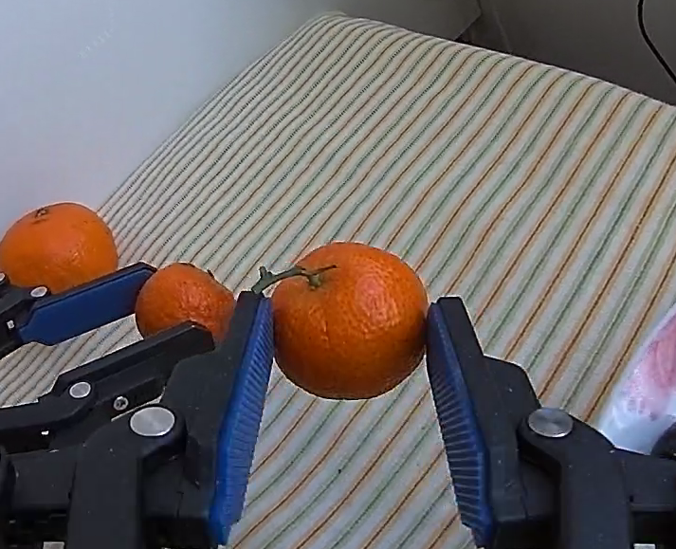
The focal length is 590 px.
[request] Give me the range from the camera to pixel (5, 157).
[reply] 12.1 inches
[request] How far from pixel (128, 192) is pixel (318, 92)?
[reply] 5.4 inches
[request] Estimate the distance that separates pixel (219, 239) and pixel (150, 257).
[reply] 1.8 inches
